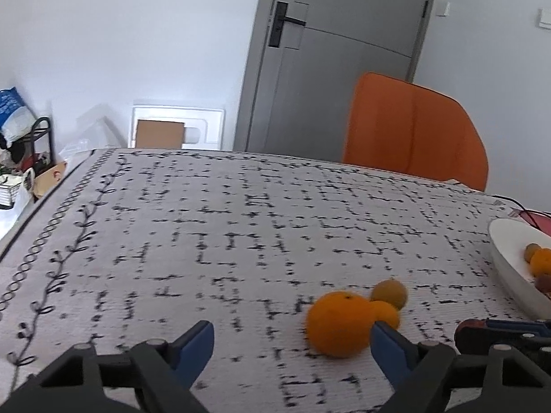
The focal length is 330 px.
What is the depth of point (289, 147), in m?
1.676
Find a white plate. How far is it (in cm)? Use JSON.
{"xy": [511, 236], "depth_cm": 35.5}
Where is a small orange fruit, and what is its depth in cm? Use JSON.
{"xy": [338, 325], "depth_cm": 18.1}
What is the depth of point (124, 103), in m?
1.368
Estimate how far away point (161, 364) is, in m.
0.082
